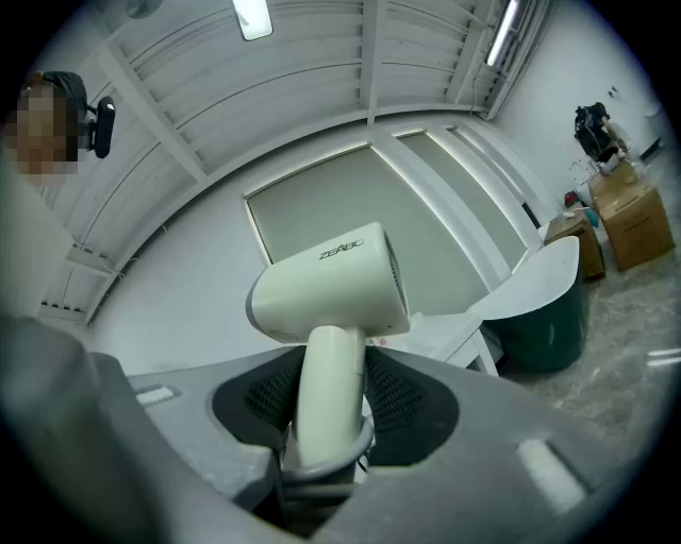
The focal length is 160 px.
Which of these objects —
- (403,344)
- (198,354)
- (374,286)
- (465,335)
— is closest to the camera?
(374,286)

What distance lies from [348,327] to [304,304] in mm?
27

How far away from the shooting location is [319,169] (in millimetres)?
1451

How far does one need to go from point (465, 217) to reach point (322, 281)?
154.1cm

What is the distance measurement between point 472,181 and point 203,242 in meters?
2.836

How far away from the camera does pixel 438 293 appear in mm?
1131

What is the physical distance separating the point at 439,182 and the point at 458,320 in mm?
1226

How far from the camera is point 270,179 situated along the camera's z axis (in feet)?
4.543

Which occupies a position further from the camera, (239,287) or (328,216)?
(328,216)

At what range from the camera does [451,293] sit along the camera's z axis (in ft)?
3.689

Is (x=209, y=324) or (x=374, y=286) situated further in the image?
(x=209, y=324)

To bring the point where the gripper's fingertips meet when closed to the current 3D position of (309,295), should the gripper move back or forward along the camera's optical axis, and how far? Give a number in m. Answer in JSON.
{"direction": "back", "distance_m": 0.020}

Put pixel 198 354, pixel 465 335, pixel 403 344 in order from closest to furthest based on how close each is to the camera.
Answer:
pixel 465 335 < pixel 403 344 < pixel 198 354

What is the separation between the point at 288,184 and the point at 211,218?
0.812m

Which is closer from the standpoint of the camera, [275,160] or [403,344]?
[403,344]

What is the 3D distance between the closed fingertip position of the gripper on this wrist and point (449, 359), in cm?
64.2

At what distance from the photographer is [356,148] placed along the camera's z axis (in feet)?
4.814

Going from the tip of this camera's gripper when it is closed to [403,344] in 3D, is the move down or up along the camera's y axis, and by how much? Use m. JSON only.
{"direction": "down", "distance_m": 0.348}

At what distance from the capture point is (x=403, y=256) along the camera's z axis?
1210 millimetres

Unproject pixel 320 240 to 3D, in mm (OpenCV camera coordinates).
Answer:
(-153, -251, 1270)

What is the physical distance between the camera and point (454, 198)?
114.9cm

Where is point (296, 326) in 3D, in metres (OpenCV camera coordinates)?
(-0.026, 0.033, 0.093)

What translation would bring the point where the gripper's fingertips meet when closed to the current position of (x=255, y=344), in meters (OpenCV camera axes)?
(-0.568, 0.448, 0.868)

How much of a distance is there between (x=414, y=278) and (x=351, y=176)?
1099 mm

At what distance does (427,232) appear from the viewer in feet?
4.095

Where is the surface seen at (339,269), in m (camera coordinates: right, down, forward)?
(0.000, -0.001, 0.081)

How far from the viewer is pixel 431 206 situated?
1.295m
